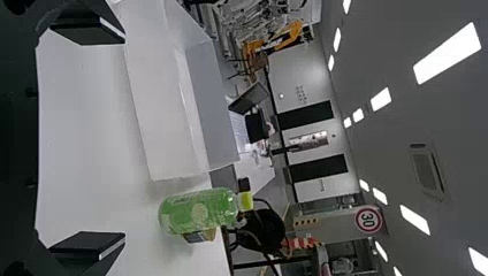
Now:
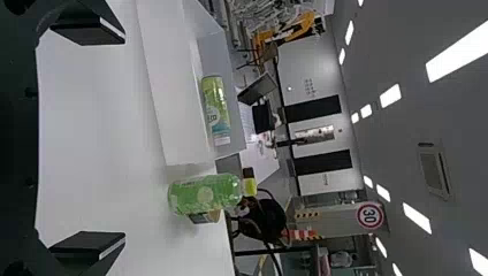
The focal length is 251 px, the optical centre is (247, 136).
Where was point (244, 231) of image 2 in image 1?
[243, 243]
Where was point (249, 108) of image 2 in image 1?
[242, 118]
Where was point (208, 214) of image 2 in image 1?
[204, 232]
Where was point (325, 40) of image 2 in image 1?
[313, 48]
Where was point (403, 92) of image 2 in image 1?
[393, 95]
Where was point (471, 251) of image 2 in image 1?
[470, 250]
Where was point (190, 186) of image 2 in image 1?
[183, 203]
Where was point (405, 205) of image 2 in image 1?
[403, 207]
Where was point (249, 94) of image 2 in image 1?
[241, 104]
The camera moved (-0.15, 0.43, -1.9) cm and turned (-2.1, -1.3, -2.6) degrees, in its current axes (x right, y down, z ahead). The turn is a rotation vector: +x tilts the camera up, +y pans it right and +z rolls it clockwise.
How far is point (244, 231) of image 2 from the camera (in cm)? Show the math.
In image 1: (243, 243)
Lens distortion: small
Without the rotation = (243, 243) rotated by (2.1, 1.3, 2.6) degrees = (244, 232)
Parallax in y = 232 - 231 = 1 px, too small to triangulate
Estimated depth ≈ 200.0 cm
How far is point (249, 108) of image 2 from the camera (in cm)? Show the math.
In image 1: (242, 118)
Lens distortion: small
Without the rotation = (242, 118) rotated by (2.1, 1.3, 2.6) degrees = (249, 109)
Parallax in y = 109 - 108 = 1 px, too small to triangulate
Estimated depth ≈ 162.5 cm
